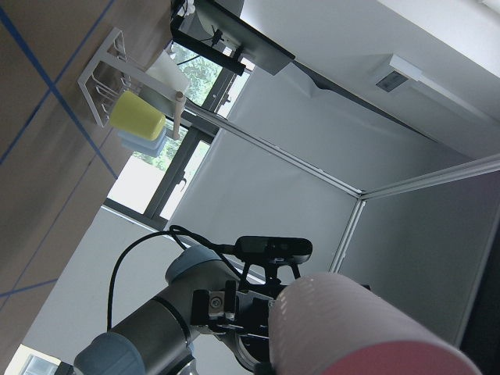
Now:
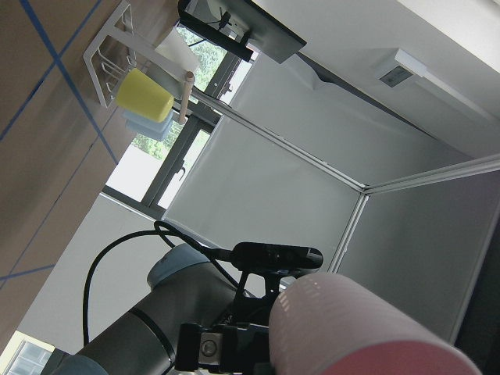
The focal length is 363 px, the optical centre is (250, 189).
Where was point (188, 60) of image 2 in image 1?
[178, 81]
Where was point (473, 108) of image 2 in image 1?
[470, 111]
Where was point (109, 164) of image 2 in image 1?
[109, 179]
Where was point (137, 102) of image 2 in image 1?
[130, 123]
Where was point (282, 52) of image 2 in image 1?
[274, 65]
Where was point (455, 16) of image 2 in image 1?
[447, 20]
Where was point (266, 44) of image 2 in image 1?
[257, 58]
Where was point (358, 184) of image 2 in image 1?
[355, 190]
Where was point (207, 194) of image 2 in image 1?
[208, 203]
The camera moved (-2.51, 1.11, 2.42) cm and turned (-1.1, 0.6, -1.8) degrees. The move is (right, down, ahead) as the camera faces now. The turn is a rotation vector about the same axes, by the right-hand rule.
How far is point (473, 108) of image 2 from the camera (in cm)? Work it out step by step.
In image 1: (470, 111)
Lens distortion: small
Without the rotation = (470, 111) rotated by (1.1, -0.6, 1.8) degrees = (468, 111)
Parallax in x = 468 - 473 = -5 px, too small to triangulate
Depth by eye ≈ 255.0 cm
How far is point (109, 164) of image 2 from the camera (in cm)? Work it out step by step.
In image 1: (109, 179)
Lens distortion: small
Without the rotation = (109, 179) rotated by (1.1, -0.6, 1.8) degrees = (105, 167)
Parallax in x = 105 - 109 = -4 px, too small to triangulate
Depth by eye ≈ 120.2 cm
